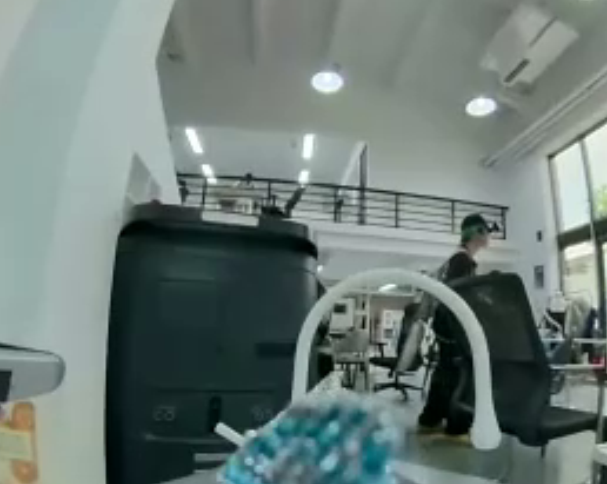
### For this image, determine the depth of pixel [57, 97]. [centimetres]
56.1 cm.

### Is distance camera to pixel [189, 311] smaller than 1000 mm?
Yes.

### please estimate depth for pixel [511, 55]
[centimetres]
457.0 cm.

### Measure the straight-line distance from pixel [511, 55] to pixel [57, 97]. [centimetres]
589.9 cm.

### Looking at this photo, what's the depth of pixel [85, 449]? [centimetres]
54.0 cm.

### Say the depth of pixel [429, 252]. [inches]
238.6 in.

